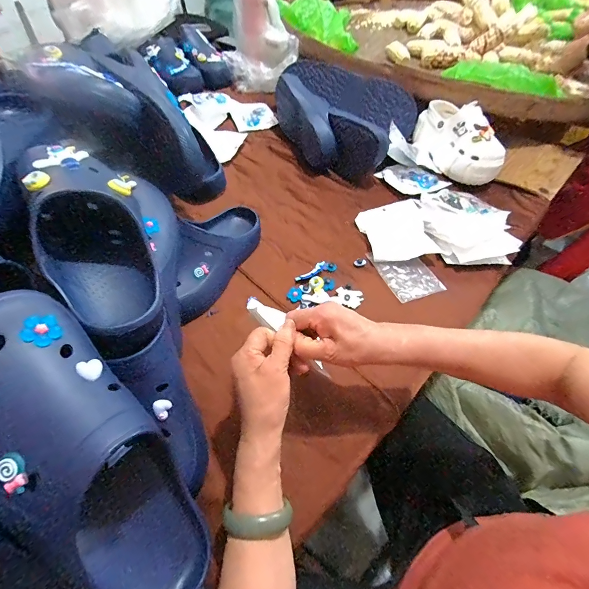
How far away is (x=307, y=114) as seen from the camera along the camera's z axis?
729 millimetres

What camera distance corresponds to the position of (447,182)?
726mm

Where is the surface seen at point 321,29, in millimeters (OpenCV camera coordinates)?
(85, -830, 1039)

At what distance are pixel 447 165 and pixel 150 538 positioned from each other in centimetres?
82.6

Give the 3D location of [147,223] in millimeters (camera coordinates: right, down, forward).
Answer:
(-193, -93, 433)

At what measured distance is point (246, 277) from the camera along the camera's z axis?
0.55 meters

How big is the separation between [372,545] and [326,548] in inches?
2.68

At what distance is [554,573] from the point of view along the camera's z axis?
0.23 meters

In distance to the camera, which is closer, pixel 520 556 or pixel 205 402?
pixel 520 556

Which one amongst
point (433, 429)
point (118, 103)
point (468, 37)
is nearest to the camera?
point (118, 103)

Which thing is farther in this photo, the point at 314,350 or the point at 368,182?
the point at 368,182

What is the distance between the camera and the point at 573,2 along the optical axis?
1417 millimetres

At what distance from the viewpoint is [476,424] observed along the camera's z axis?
736 mm

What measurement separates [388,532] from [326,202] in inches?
23.21

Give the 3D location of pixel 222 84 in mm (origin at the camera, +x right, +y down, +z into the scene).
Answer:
(-214, -626, 987)

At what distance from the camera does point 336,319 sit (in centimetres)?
34.4

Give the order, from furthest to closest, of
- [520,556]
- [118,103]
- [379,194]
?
[379,194], [118,103], [520,556]

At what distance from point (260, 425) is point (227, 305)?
244 millimetres

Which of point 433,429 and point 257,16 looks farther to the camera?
point 257,16

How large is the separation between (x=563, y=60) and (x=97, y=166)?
4.085 feet

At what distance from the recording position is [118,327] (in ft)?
1.02

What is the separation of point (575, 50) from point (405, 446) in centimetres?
109.7

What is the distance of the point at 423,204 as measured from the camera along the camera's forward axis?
65.4 cm
